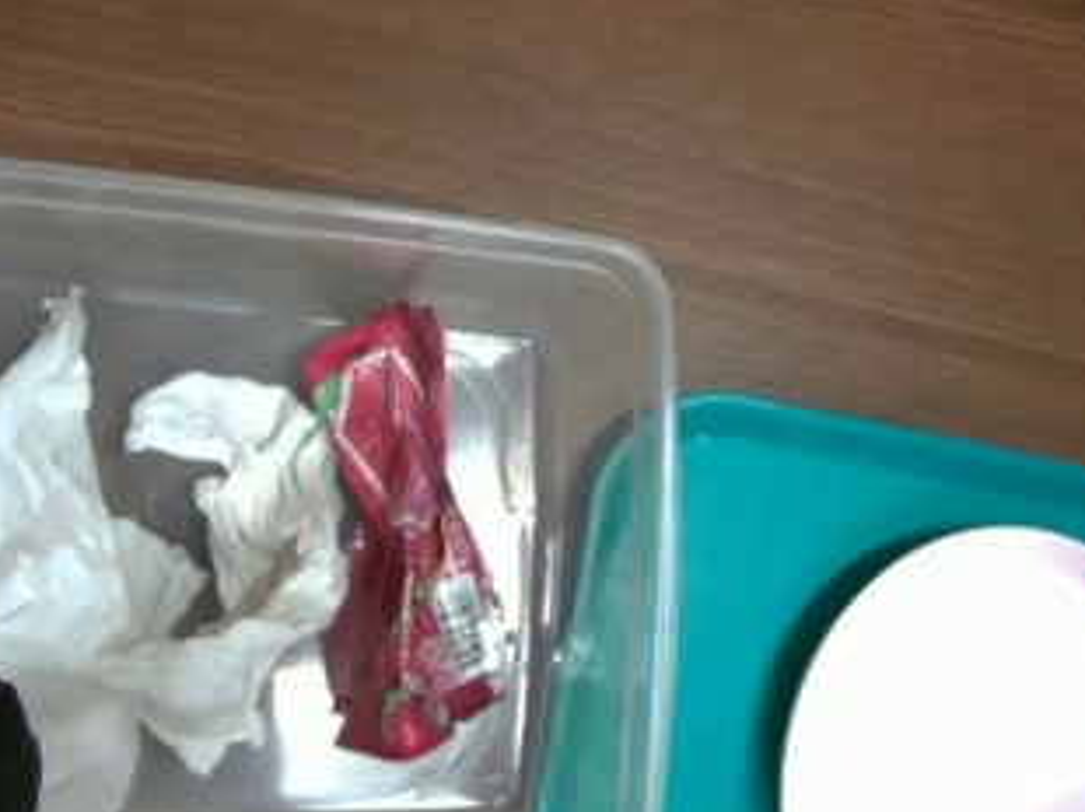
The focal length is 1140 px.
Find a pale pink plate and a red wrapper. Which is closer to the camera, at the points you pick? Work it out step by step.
Pale pink plate: at (1002, 652), depth: about 43.0 cm
Red wrapper: at (411, 642), depth: about 34.3 cm
Comparison: 34.3 < 43.0
Closer to the camera: red wrapper
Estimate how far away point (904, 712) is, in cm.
41.8
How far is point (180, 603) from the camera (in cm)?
33.9
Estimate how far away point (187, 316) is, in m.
0.37
